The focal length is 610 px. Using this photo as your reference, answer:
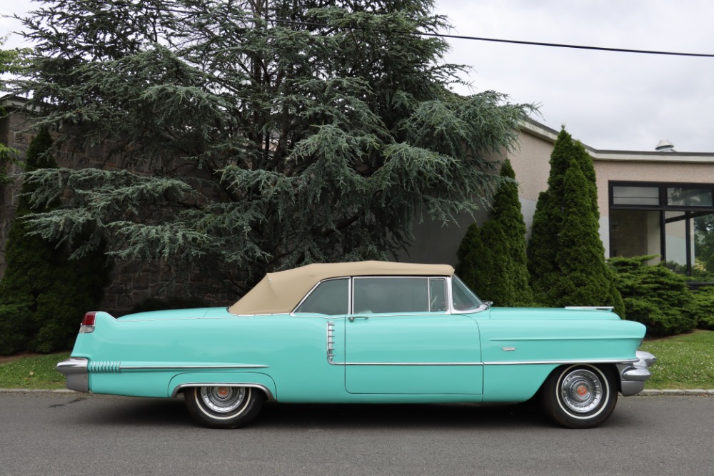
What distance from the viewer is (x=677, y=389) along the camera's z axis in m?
7.38

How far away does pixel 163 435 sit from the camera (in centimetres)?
535

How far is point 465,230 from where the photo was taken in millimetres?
11922

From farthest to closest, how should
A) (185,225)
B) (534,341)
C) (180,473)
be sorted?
1. (185,225)
2. (534,341)
3. (180,473)

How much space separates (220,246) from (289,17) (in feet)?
13.7

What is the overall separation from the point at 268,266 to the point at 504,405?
463cm

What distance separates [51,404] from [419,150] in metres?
5.41

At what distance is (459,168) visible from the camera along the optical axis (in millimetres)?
9000

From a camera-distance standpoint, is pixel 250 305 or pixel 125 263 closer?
pixel 250 305

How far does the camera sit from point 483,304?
19.9 feet

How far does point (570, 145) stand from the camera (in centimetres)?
1158

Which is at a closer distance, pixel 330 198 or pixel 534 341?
pixel 534 341

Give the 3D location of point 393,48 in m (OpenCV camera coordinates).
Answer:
(0.56, -2.87, 9.20)

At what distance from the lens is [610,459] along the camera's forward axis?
15.2 feet

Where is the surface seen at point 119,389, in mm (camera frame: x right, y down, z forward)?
(-2155, 1371, 5512)

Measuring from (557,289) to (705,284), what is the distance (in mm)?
5338

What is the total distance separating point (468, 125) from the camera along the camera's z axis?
28.7 ft

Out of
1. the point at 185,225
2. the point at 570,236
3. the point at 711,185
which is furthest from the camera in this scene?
the point at 711,185

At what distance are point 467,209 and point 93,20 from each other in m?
6.36

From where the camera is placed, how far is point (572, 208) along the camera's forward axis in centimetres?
1119

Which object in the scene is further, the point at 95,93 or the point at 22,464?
the point at 95,93

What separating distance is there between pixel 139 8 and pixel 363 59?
139 inches

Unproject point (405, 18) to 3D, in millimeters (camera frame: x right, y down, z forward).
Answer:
(720, -3282, 9078)
